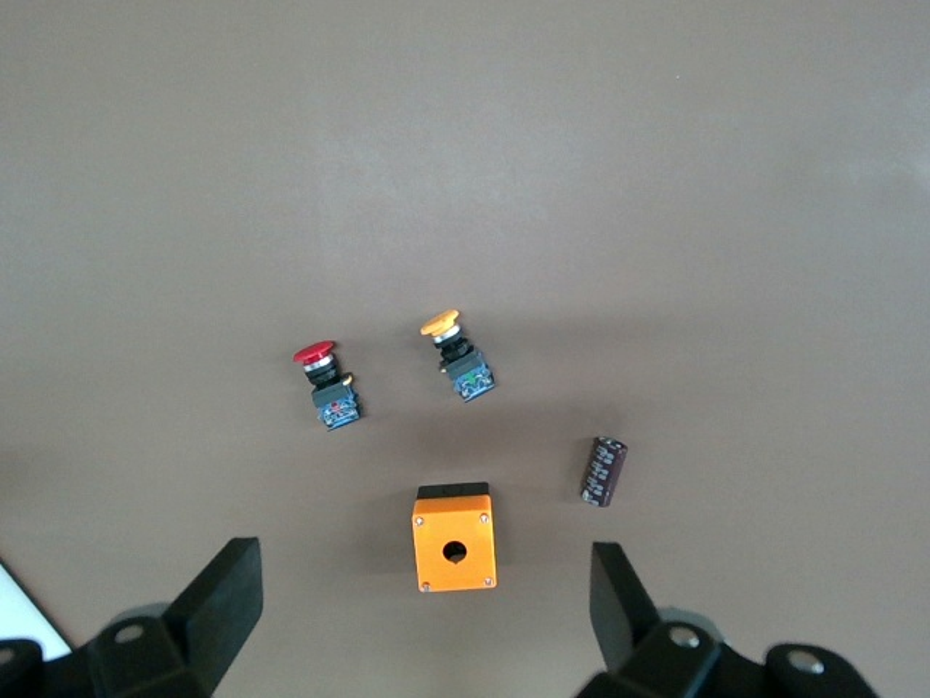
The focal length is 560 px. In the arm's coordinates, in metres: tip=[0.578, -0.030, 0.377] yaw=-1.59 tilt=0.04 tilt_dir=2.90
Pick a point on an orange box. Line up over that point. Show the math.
Orange box: at (454, 515)
Going straight down, the gripper lands at: (456, 357)
Error right in the image ≈ -0.002 m
Error up in the image ≈ -0.138 m
Image right, in the arm's axes = (cos(yaw), sin(yaw)) = (cos(-1.59), sin(-1.59)) = (-0.019, -1.000)
Image up, in the arm's axes = (-sin(yaw), cos(yaw)) = (1.000, -0.019)
Move = error right · image right + error up · image up = -0.002 · (-0.019, -1.000) + (-0.138) · (1.000, -0.019) = (-0.138, 0.005) m
New position = tip + move = (0.578, -0.030) + (-0.138, 0.005) = (0.440, -0.025) m
Length of the move = √((-0.138)² + 0.005²) = 0.138 m
Lined up already (within 0.02 m)? 0.138 ≥ 0.02, so no
